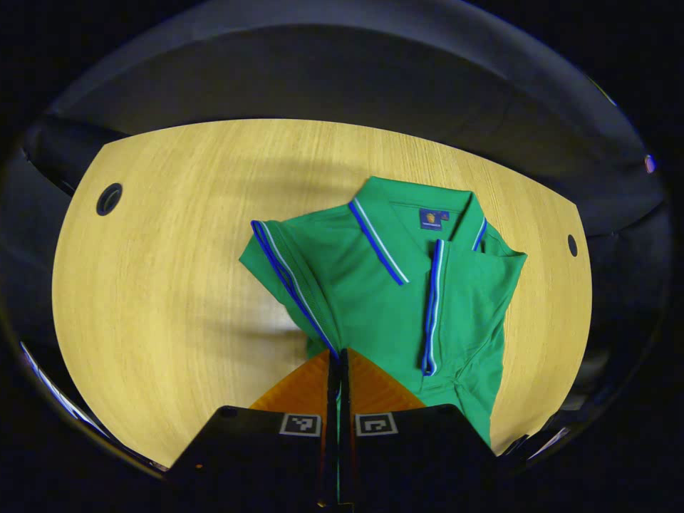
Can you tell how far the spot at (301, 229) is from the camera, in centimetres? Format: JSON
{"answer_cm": 21.3}

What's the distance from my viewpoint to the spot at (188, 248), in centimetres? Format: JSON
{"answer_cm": 19.4}

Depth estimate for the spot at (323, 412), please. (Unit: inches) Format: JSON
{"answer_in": 2.8}

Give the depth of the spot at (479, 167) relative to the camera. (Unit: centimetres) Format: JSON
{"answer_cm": 28.6}

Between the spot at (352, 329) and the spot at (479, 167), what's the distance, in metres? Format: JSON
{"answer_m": 0.327}

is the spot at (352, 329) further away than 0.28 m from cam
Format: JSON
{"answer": false}

